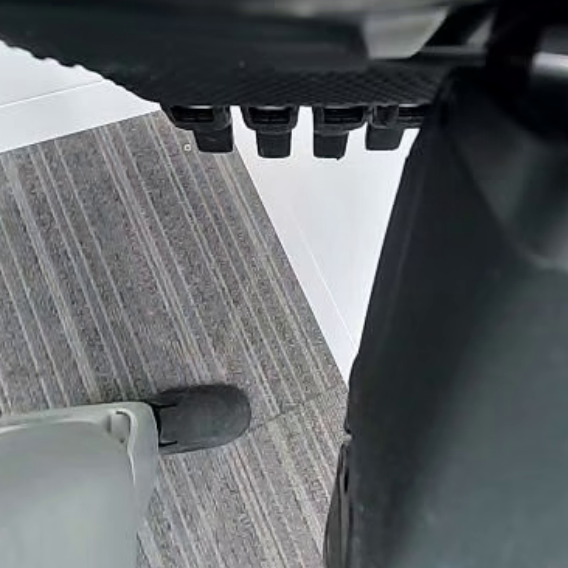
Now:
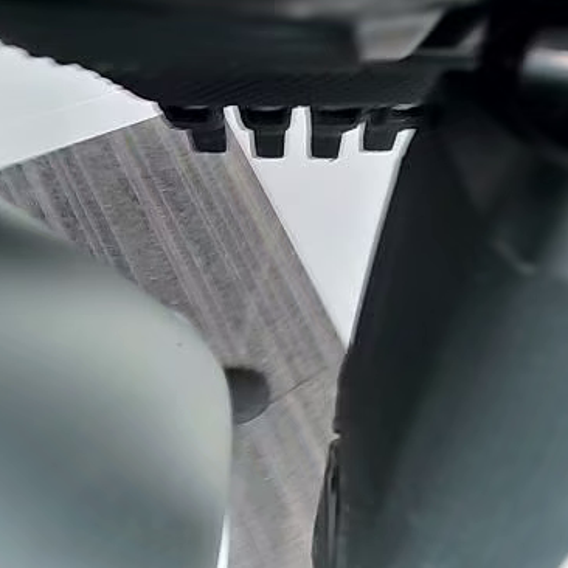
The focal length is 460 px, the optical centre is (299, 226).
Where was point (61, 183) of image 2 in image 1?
[40, 178]
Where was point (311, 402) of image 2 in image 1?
[296, 433]
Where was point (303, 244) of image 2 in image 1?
[298, 256]
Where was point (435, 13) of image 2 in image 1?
on the gripper
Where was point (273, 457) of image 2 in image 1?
[249, 493]
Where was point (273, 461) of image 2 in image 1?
[249, 498]
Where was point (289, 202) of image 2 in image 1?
[284, 209]
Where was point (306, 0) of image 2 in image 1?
moved
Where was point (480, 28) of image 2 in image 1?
on the gripper
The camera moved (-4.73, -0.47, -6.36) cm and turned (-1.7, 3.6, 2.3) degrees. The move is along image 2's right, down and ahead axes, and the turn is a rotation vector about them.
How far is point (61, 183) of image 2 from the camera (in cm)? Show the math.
Match in image 1: (40, 178)
Lens distortion: small
Corrected for the turn = (40, 178) rotated by (1.7, -3.6, -2.3) degrees = (-3, 173)
Parallax in x = -3 - 61 = -64 px
Pixels from centre = -3 - 299 = -302 px
Depth = (focal length × move right - pixels from centre × move ahead) / parallax = (460 × (-4.73) - (-302) × (-6.36)) / (-64) = (-2175.8 - 1920.72) / (-64) = -4096.52 / (-64) = 64.0 cm
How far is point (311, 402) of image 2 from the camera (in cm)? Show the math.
Match in image 1: (296, 433)
Lens distortion: small
Corrected for the turn = (296, 433) rotated by (1.7, -3.6, -2.3) degrees = (275, 418)
Parallax in x = 275 - 311 = -36 px
Pixels from centre = 275 - 299 = -24 px
Depth = (focal length × move right - pixels from centre × move ahead) / parallax = (460 × (-4.73) - (-24) × (-6.36)) / (-36) = (-2175.8 - 152.64) / (-36) = -2328.44 / (-36) = 64.7 cm
